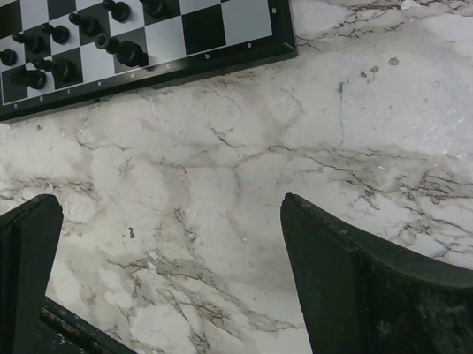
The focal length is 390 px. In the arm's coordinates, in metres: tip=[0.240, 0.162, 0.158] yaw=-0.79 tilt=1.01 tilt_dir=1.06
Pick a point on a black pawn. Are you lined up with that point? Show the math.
Black pawn: pixel (118, 9)
Where the gripper would land, going straight down: (256, 193)
Error right in the image ≈ -0.099 m
Error up in the image ≈ 0.146 m
Image right, in the arm's axes = (cos(yaw), sin(yaw)) = (cos(-0.79), sin(-0.79)) = (0.704, -0.710)
Image up, in the arm's axes = (-sin(yaw), cos(yaw)) = (0.710, 0.704)
Move = error right × image right + error up × image up = -0.099 × (0.704, -0.710) + 0.146 × (0.710, 0.704) = (0.034, 0.173) m
Target = tip + move = (0.240, 0.162) + (0.034, 0.173) = (0.274, 0.335) m
Length of the move = √(0.034² + 0.173²) = 0.176 m
Lined up (within 0.02 m)? 0.176 ≥ 0.02, so no
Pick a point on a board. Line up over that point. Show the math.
Board: pixel (220, 32)
Where the gripper would land, going straight down: (256, 193)
Error right in the image ≈ -0.017 m
Error up in the image ≈ 0.115 m
Image right, in the arm's axes = (cos(yaw), sin(yaw)) = (cos(-0.79), sin(-0.79)) = (0.704, -0.710)
Image up, in the arm's axes = (-sin(yaw), cos(yaw)) = (0.710, 0.704)
Move = error right × image right + error up × image up = -0.017 × (0.704, -0.710) + 0.115 × (0.710, 0.704) = (0.070, 0.093) m
Target = tip + move = (0.240, 0.162) + (0.070, 0.093) = (0.310, 0.255) m
Length of the move = √(0.070² + 0.093²) = 0.116 m
Already lined up (within 0.02 m)? 0.116 ≥ 0.02, so no
